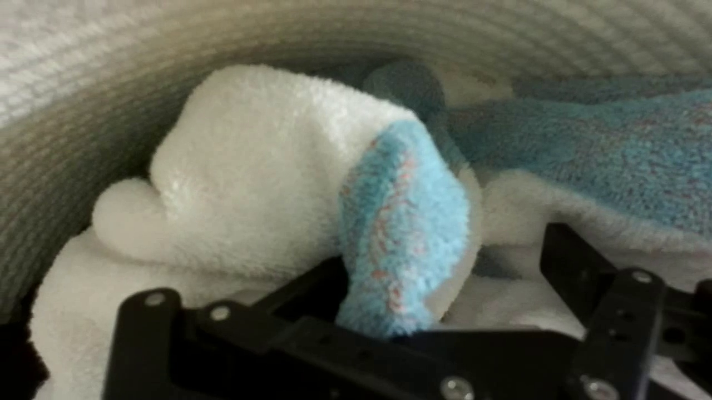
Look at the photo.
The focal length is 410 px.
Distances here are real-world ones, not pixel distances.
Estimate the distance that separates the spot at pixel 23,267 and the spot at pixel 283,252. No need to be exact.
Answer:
16 cm
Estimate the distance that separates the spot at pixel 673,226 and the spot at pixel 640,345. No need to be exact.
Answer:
6 cm
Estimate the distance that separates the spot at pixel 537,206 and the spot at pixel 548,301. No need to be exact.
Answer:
4 cm
